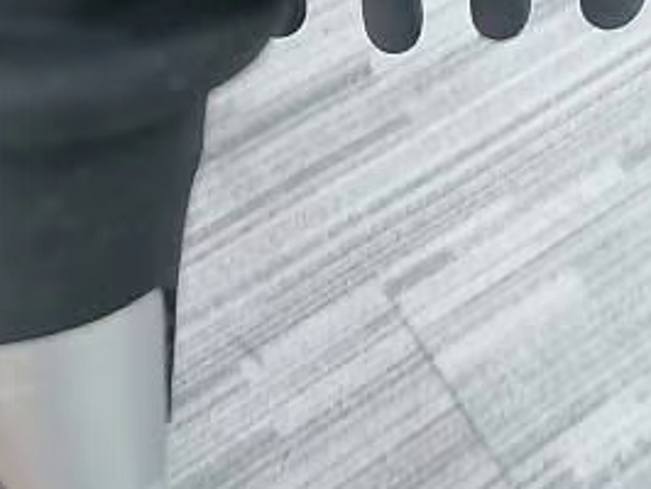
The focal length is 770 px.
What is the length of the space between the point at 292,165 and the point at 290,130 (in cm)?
3.1

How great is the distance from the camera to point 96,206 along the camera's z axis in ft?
0.222

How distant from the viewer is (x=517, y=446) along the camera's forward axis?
0.538 m

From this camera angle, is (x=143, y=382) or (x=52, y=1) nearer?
(x=52, y=1)

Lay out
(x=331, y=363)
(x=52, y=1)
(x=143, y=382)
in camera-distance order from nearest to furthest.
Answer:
(x=52, y=1), (x=143, y=382), (x=331, y=363)

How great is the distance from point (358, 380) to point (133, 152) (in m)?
0.504

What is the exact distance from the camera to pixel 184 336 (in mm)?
576

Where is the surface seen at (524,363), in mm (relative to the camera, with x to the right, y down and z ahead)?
(145, 87, 558)

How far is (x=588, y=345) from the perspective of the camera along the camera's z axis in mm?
561

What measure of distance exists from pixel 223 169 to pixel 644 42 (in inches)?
14.53

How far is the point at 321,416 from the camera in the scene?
55.0cm

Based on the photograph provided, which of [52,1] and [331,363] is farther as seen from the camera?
[331,363]

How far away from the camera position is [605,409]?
54.5 cm

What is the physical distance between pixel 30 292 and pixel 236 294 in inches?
20.41

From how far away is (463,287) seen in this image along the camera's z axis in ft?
1.902

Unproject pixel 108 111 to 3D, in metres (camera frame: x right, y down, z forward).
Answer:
(-0.017, -0.011, 0.062)

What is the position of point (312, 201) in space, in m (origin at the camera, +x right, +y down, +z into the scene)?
(-0.010, -0.033, 0.608)

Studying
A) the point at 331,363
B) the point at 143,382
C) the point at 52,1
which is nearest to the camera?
the point at 52,1

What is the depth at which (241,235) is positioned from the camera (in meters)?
0.600

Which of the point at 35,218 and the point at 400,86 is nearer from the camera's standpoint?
the point at 35,218

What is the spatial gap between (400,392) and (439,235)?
125mm

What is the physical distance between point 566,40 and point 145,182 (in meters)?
0.643

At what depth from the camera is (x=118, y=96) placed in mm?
62
